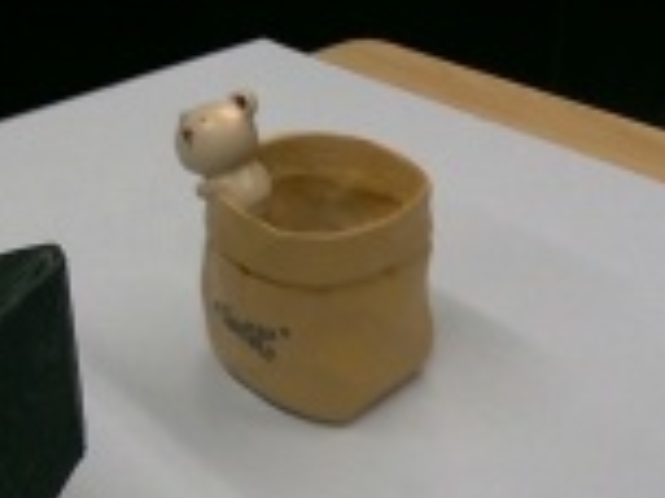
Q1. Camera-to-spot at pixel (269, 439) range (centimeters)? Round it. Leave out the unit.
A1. 32

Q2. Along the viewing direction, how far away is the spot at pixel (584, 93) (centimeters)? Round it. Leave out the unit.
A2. 154

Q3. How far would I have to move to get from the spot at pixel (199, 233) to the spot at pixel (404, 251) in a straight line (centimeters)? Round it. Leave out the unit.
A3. 16

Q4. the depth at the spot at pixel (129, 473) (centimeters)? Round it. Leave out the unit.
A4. 31

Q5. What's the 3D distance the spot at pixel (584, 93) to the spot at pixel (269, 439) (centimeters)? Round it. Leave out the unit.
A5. 133

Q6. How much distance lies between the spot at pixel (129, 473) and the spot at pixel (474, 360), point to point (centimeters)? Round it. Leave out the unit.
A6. 13

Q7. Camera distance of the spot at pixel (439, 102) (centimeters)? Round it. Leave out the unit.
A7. 61

